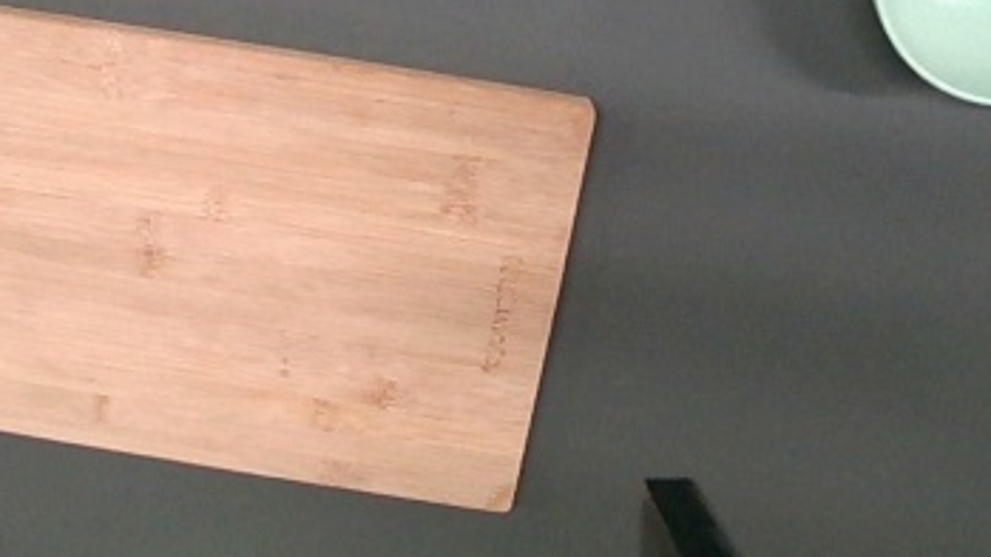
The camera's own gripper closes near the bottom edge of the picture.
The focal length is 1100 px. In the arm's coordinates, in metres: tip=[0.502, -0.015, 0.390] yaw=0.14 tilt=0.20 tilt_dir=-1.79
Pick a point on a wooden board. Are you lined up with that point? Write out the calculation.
Wooden board: pixel (222, 254)
Where the gripper would land: (427, 41)
Gap right in the picture ≈ -0.106 m
Gap up in the picture ≈ -0.110 m
Picture right, in the arm's axes = (cos(yaw), sin(yaw)) = (cos(0.14), sin(0.14)) = (0.990, 0.140)
Picture up, in the arm's axes = (-sin(yaw), cos(yaw)) = (-0.140, 0.990)
Move = gap right × picture right + gap up × picture up = -0.106 × (0.990, 0.140) + (-0.110) × (-0.140, 0.990) = (-0.090, -0.124) m
Target = tip + move = (0.502, -0.015) + (-0.090, -0.124) = (0.412, -0.139) m
Distance to move = √((-0.090)² + (-0.124)²) = 0.153 m
Lined up (within 0.02 m)? 0.153 ≥ 0.02, so no
